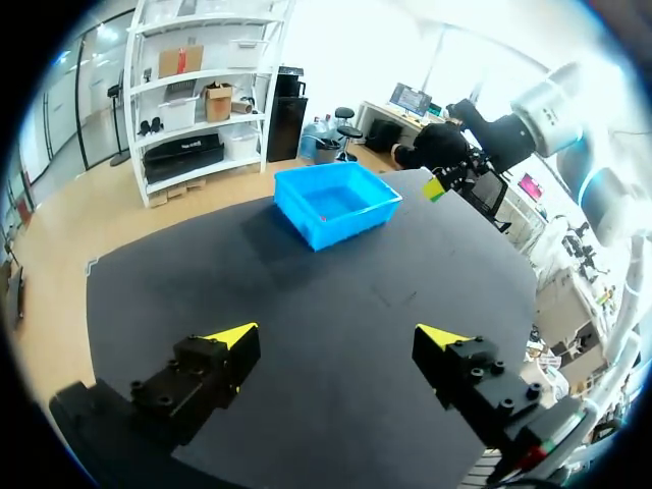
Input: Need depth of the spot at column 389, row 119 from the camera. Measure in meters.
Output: 2.601
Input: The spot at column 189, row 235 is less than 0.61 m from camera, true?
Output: yes
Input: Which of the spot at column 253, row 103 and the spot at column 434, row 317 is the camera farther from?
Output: spot at column 253, row 103
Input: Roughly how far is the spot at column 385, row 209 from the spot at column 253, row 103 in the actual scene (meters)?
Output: 1.778
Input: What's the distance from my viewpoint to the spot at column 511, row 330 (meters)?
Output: 0.353
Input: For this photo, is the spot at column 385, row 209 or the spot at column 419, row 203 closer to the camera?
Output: spot at column 385, row 209
